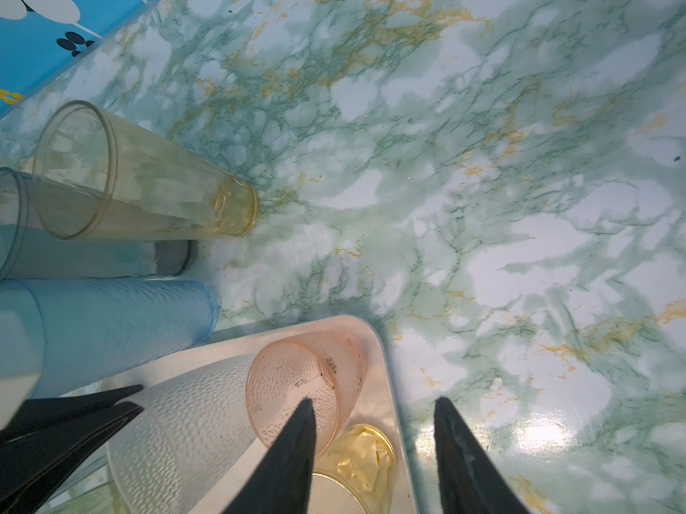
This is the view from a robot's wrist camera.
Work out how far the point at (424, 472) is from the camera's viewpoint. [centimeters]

23.7 centimeters

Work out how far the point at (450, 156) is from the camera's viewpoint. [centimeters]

23.1 centimeters

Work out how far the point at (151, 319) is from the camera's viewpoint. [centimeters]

27.7 centimeters

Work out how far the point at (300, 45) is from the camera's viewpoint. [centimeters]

29.6 centimeters

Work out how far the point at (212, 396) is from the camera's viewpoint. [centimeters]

20.6 centimeters

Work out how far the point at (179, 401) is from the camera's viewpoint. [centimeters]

19.6 centimeters

